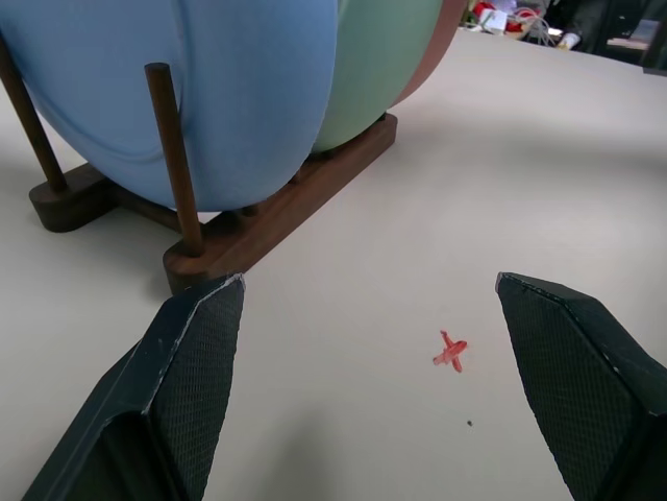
Query: camera to pixel 173,177 distance pls
Result: 154mm.
Query: I'd like to know the distance between pixel 410,272 and pixel 246,135.
Result: 109mm.
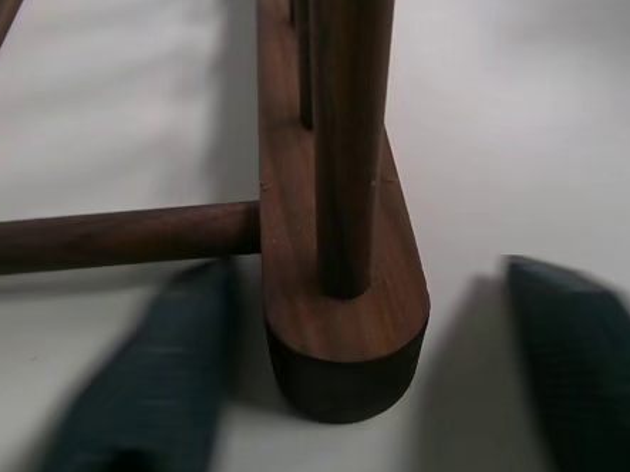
Query: camera to pixel 524,34 distance pls
Result: 161mm.
Query: I'd like to know the distance between pixel 501,49 and pixel 17,171.
Result: 130mm.
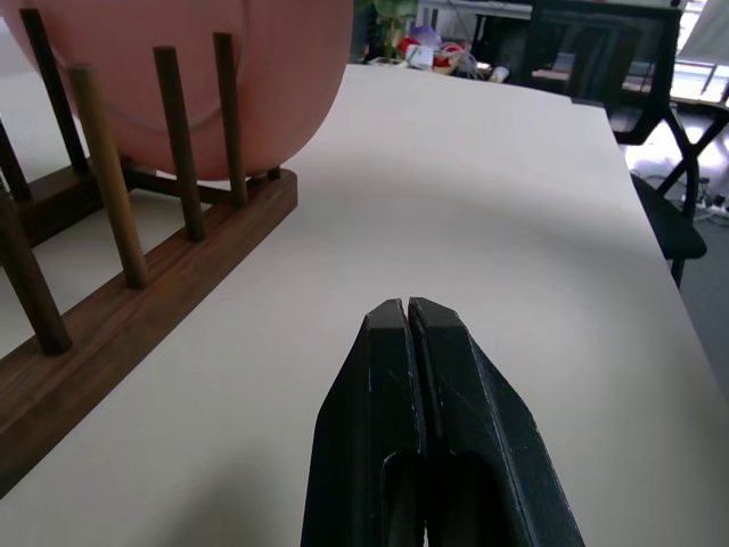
Query: camera to pixel 457,225 distance pls
Result: 275mm.
Query: I'd like to know the distance between pixel 147,522 and pixel 381,316.
Result: 93mm.
